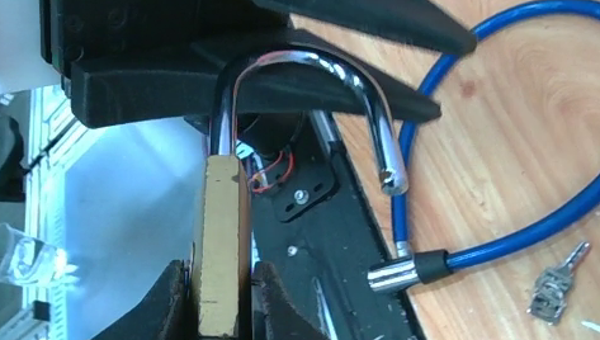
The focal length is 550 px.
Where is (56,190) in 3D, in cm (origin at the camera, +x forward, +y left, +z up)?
(87.4, 40.7, -3.4)

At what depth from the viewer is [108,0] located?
166mm

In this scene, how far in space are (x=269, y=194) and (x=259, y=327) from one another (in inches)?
17.69

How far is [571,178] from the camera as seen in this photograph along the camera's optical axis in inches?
15.04

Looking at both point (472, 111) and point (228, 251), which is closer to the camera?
point (228, 251)

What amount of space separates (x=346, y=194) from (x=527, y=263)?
0.543 feet

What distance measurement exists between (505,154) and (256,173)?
245mm

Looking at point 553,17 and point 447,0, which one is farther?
point 447,0

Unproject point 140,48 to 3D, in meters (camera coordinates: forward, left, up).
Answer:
(0.183, 0.054, 0.041)

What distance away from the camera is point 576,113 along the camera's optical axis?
397mm

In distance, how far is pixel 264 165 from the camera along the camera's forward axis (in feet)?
1.84

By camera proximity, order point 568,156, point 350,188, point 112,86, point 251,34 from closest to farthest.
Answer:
1. point 112,86
2. point 251,34
3. point 568,156
4. point 350,188

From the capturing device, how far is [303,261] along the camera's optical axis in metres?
0.49

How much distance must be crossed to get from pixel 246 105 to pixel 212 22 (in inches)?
1.39

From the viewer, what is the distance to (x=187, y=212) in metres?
0.63

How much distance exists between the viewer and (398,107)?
0.19m

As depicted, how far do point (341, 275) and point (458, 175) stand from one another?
125 millimetres

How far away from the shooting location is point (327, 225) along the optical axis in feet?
1.62

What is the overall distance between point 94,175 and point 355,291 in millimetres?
515

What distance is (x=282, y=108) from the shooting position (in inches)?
7.58

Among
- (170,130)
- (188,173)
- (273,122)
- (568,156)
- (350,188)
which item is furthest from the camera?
(170,130)

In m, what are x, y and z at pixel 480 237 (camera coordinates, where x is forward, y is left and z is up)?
(0.405, -0.129, -0.050)

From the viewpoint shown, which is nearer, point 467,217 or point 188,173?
point 467,217
